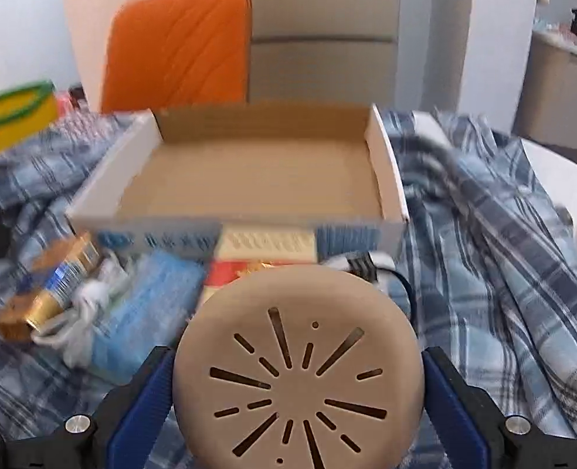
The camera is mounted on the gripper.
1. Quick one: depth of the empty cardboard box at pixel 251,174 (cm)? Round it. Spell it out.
Thirty-three centimetres.
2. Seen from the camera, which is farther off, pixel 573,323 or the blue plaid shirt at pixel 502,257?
The blue plaid shirt at pixel 502,257.
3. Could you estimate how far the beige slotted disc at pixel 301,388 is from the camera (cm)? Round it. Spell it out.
Ten centimetres.
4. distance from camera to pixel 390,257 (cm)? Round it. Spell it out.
Twenty-one centimetres.
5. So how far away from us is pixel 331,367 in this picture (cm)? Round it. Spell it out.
Ten centimetres.
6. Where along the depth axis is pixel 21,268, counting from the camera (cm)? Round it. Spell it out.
Twenty-three centimetres.
